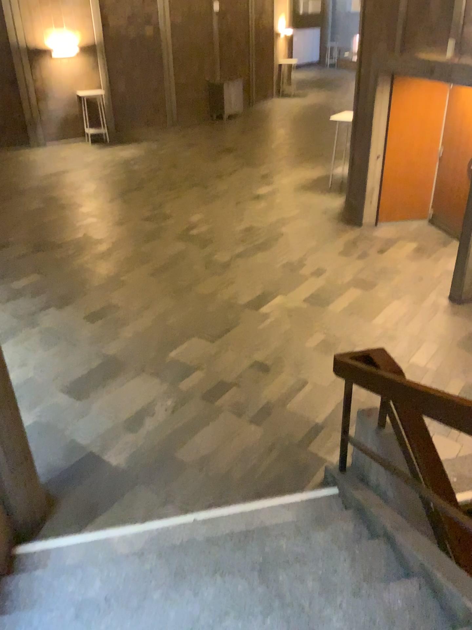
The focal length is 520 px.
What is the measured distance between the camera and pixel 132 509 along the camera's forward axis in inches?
130

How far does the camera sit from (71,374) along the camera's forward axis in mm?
4652

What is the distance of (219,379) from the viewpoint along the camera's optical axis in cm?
457

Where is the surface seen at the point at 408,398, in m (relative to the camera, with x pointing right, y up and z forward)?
(0.74, -0.39, 2.24)

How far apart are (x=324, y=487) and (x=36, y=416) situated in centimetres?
231

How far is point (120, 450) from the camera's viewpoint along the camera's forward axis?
3.82m

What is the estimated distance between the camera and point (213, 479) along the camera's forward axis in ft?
11.6

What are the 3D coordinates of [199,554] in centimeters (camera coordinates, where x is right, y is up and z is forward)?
(-19, -128, 272)

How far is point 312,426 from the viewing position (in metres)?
4.01

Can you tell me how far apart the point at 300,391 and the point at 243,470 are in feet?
3.29

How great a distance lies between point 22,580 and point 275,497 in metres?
1.53

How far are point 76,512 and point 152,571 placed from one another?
0.89m

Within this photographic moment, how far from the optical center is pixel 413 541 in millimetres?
2457

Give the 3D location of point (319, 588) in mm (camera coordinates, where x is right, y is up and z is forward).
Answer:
(373, -1234, 2305)

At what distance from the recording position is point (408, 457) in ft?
9.91

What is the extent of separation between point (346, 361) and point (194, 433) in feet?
4.76

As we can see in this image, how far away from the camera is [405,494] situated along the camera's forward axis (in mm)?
2998

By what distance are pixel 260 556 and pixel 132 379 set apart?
229 cm
